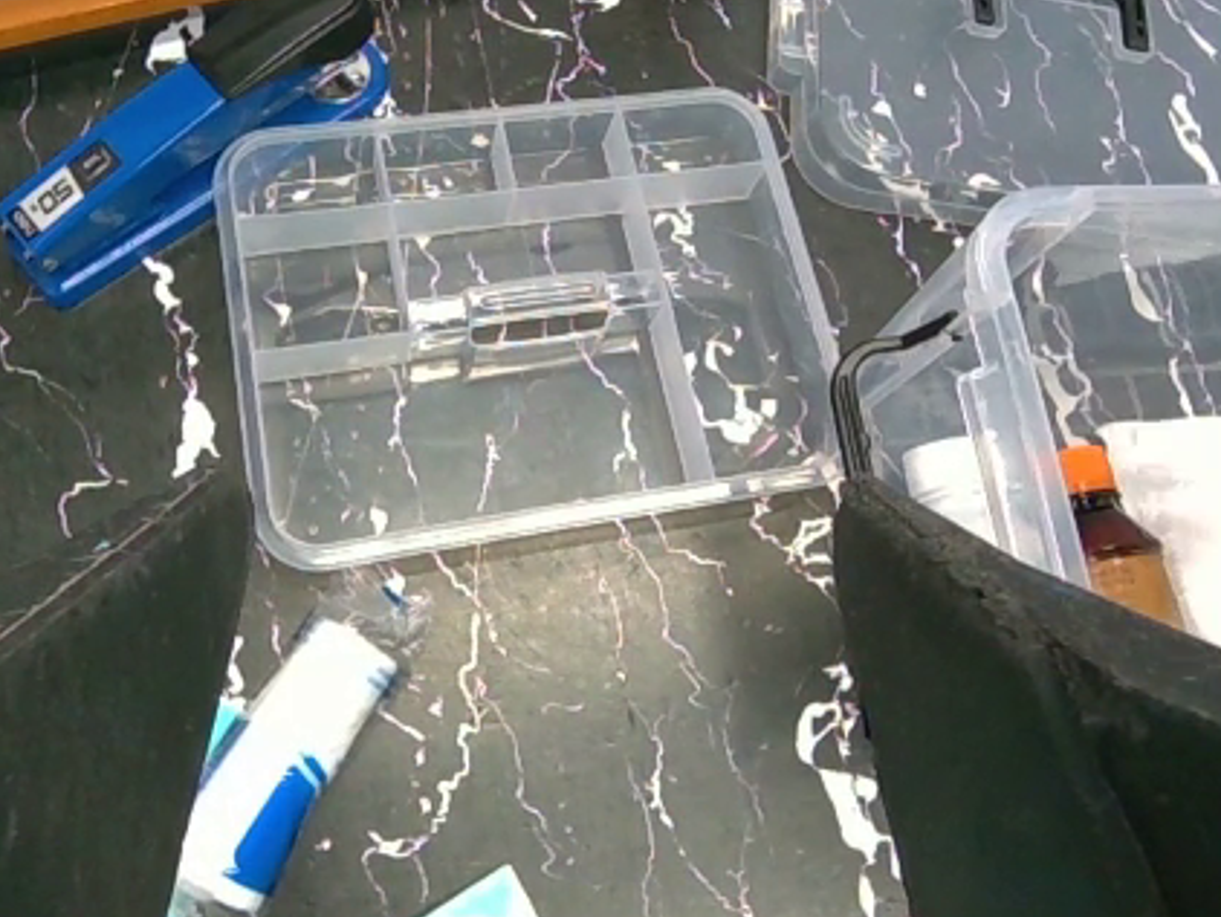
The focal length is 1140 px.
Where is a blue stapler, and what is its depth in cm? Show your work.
Location: (290, 56)
Endpoints: (13, 253), (371, 14)
Span in the image = √((371 - 13)² + (253 - 14)²) = 430 px
Real span ≈ 14.3 cm
Distance = focal length × real span / span in the image = 1140 × 14.3 / 430 = 37.9 cm
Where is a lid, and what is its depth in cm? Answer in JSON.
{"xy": [985, 33], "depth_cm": 47.1}
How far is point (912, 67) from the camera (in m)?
0.479
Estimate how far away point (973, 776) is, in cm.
10.0
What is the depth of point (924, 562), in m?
0.113
